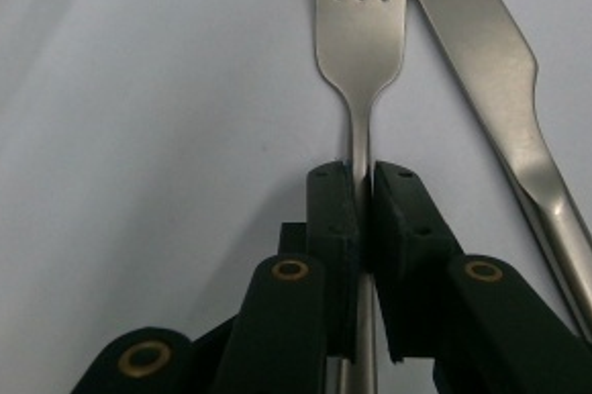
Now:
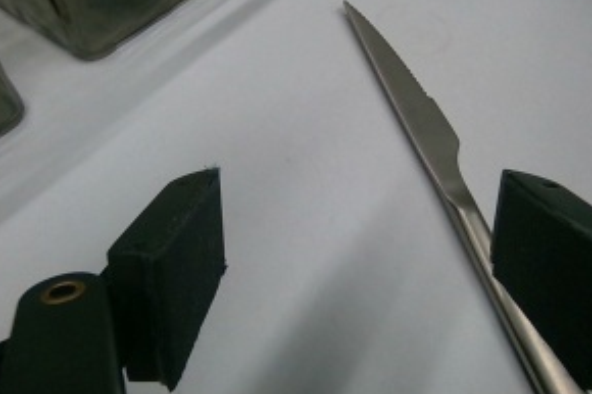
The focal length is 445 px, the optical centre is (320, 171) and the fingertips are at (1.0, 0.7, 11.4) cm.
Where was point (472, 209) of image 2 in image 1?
[560, 196]
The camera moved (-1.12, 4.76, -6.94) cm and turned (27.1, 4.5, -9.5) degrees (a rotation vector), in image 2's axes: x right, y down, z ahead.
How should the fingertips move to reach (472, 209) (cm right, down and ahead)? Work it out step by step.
Same point in image 1: (560, 196)
Lens distortion: small
With the camera's turn undone = (560, 196) rotated by (-27.1, -4.5, 9.5) degrees = (526, 469)
Shift in y = 469 - 209 = 260 px
Pixels from centre = 469 - 171 = 298 px
Depth = (focal length × move down - pixels from centre × move ahead) / shift = (445 × 4.76 - 298 × (-6.94)) / 260 = (2118.2 - (-2068.12)) / 260 = 4186.32 / 260 = 16.1 cm
Right of the camera = (x - centre x) × depth / focal length = (472 - 320) × 16.1 / 445 = 5.5 cm
Down from the camera = (y - centre y) × depth / focal length = (209 - 171) × 16.1 / 445 = 1.4 cm
From the fingertips = (right, down, depth) - fingertips = (5.5, 1.4, 16.1) - (1.0, 0.7, 11.4) = (4.5, 0.7, 4.7) cm
Would closing now pinch that exact spot? no
